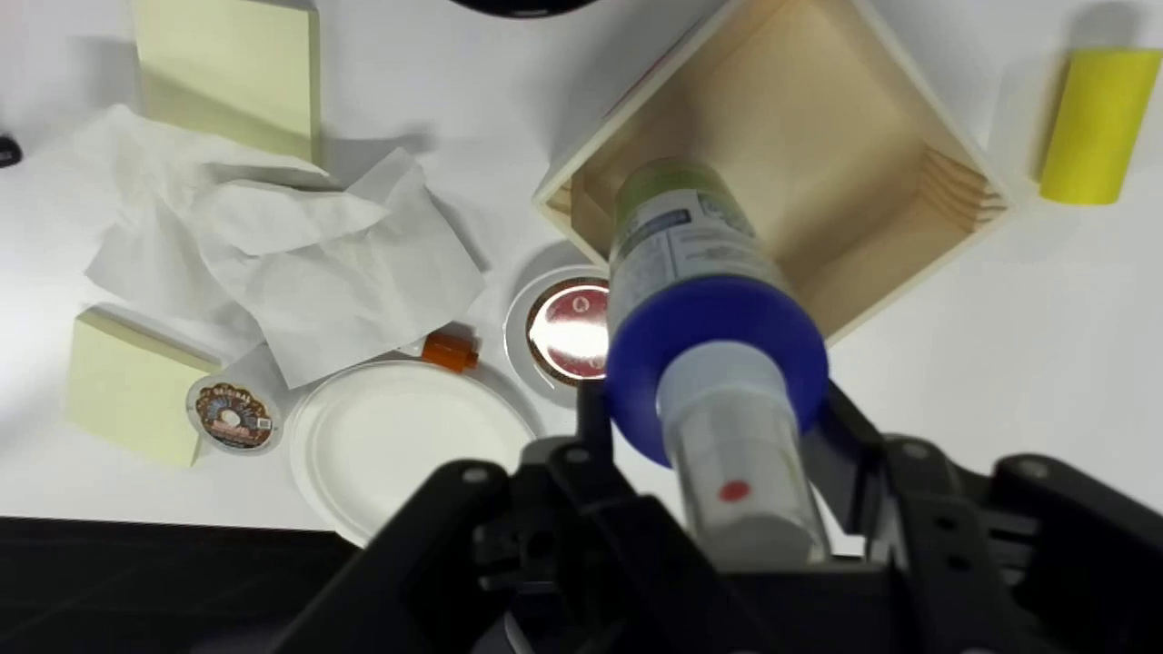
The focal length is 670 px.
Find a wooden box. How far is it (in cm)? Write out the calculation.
Pixel: (785, 96)
Opposite edges: (665, 54), (863, 319)
Apparent size = √((863 - 665)² + (319 - 54)²) = 331 px
True size ≈ 13.5 cm
Distance from the camera = focal length × true size / apparent size = 670 × 13.5 / 331 = 27.3 cm
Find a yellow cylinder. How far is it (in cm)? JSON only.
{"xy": [1112, 74], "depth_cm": 26.3}
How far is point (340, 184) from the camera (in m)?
0.318
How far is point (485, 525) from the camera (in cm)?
10.9
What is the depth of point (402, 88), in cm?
30.9
